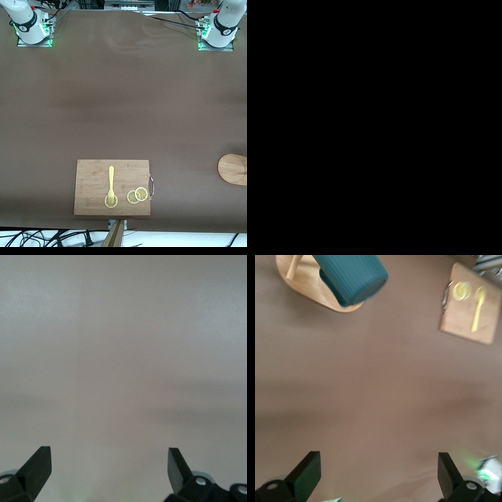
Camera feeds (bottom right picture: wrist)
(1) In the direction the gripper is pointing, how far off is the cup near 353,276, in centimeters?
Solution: 11.7 centimeters from the fingertips.
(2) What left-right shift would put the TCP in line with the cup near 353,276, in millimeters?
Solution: Probably 42 millimeters to the left.
